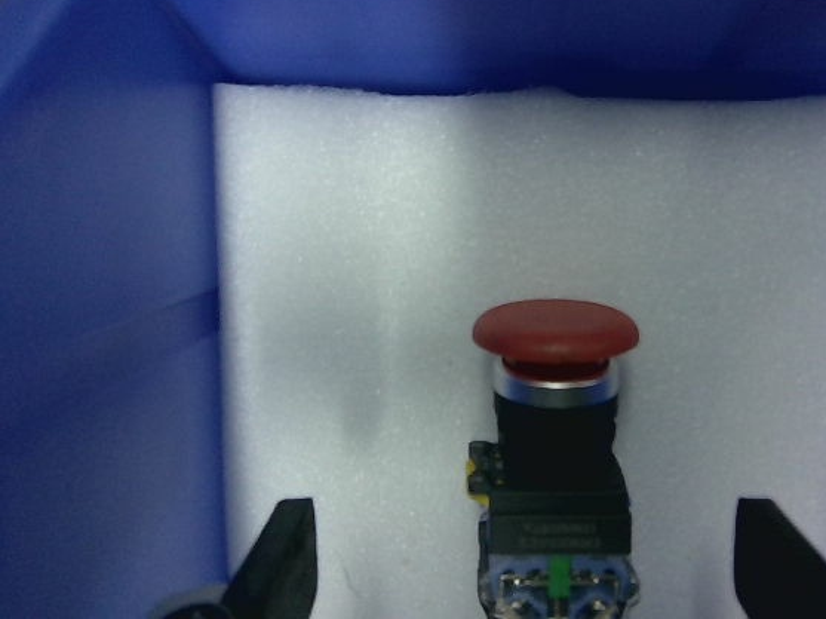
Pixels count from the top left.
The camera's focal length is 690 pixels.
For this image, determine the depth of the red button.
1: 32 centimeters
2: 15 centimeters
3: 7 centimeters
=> 2: 15 centimeters
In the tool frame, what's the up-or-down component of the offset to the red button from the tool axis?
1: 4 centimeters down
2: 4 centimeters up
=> 2: 4 centimeters up
